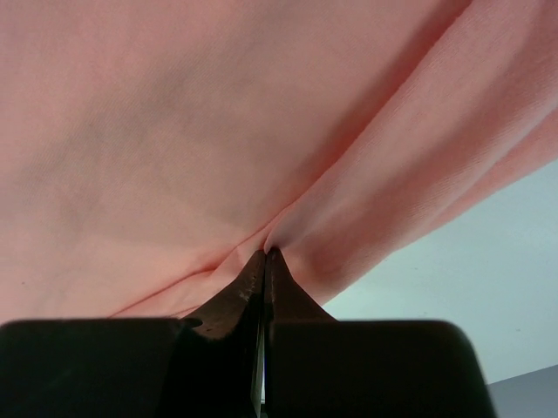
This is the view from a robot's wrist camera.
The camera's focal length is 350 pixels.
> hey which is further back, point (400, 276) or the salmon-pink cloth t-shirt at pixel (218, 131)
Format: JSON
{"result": "point (400, 276)"}
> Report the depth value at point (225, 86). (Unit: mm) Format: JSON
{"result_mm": 98}
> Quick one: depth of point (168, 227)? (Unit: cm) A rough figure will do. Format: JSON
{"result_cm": 15}
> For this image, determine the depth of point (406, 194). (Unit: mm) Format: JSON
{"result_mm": 134}
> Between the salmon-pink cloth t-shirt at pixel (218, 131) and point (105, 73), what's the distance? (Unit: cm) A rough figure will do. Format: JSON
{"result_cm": 3}
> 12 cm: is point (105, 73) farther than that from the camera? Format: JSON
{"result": false}
